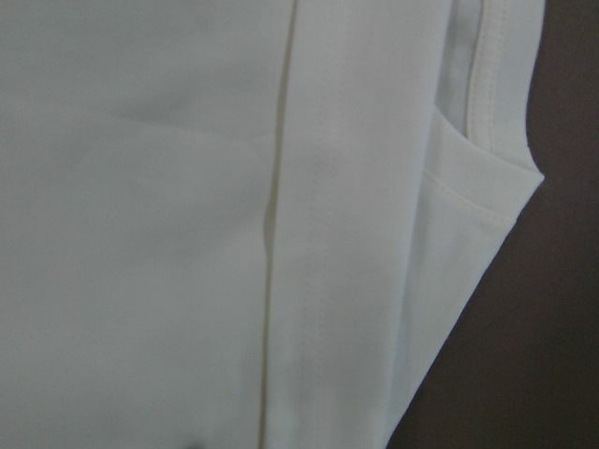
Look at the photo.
### For this image, determine the depth of pixel (150, 226). Tell me briefly.
Estimated at 147 millimeters.

### For this image, determine the depth of pixel (547, 332). Tell me briefly.
Estimated at 193 millimeters.

### For this image, determine the depth of pixel (365, 356). Tell me briefly.
Estimated at 170 millimeters.

### For this image, determine the depth of pixel (385, 383). Tell me briefly.
Estimated at 173 millimeters.

### For this image, determine the depth of pixel (16, 94). Tell me briefly.
Estimated at 134 millimeters.

### For this image, determine the depth of pixel (494, 135). Tell me briefly.
Estimated at 177 millimeters.

### Tell me if pixel (564, 328) is nearer to the camera than 400 millimeters. True or false?
True

